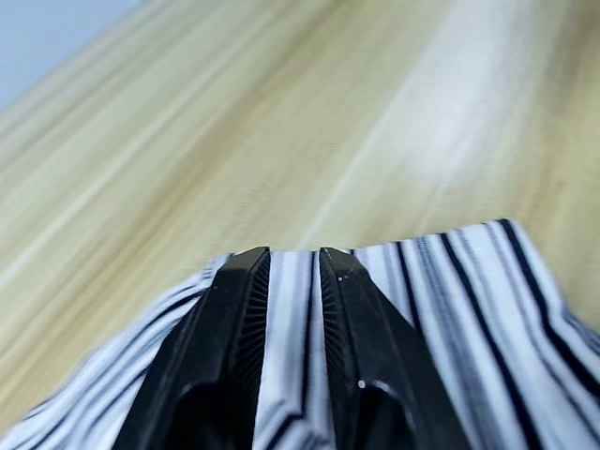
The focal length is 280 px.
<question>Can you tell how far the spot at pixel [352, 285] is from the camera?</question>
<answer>2.7 inches</answer>
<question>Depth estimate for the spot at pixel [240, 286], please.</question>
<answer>2.7 inches</answer>
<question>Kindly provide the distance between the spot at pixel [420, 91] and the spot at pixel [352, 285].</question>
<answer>7.3 inches</answer>
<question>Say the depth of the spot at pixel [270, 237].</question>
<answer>6.6 inches</answer>
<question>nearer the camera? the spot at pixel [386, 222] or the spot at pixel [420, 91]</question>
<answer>the spot at pixel [386, 222]</answer>
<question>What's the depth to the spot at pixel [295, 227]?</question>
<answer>6.6 inches</answer>
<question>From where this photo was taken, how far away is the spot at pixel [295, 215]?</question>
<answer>6.8 inches</answer>
